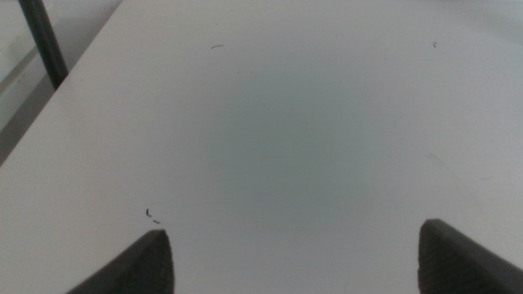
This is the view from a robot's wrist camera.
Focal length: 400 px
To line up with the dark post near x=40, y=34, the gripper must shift left.
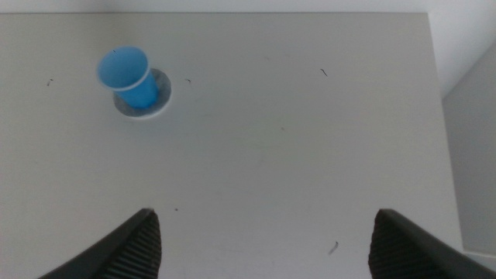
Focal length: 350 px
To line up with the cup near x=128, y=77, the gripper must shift left.
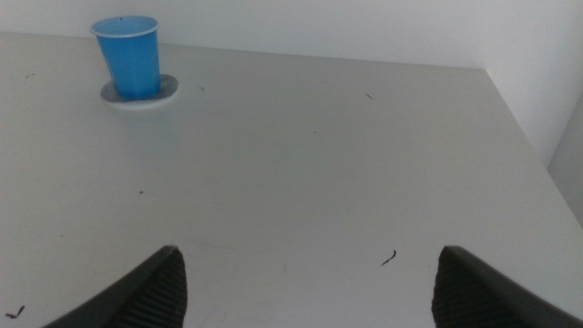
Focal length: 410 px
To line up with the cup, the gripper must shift left.
